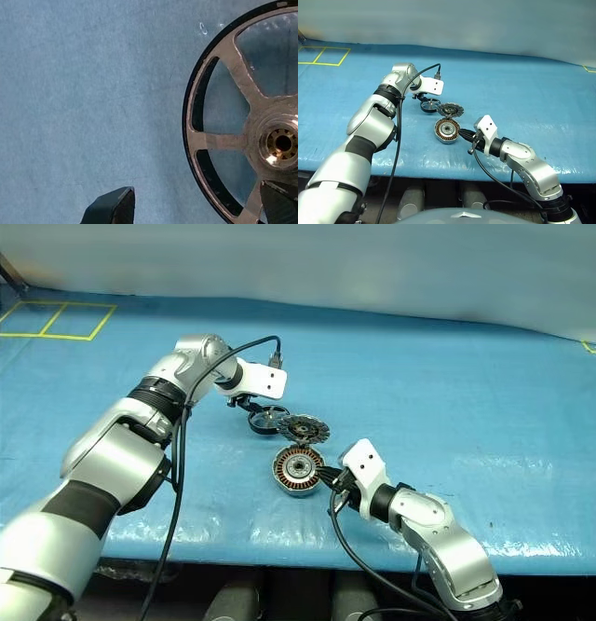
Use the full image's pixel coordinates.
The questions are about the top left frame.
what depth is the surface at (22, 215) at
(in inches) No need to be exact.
8 in
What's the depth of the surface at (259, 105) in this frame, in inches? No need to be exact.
4 in
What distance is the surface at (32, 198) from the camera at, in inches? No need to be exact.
8 in
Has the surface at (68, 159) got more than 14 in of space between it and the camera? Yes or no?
No
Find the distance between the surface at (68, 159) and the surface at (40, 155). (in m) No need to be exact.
0.02 m
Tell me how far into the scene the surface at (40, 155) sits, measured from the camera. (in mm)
188 mm
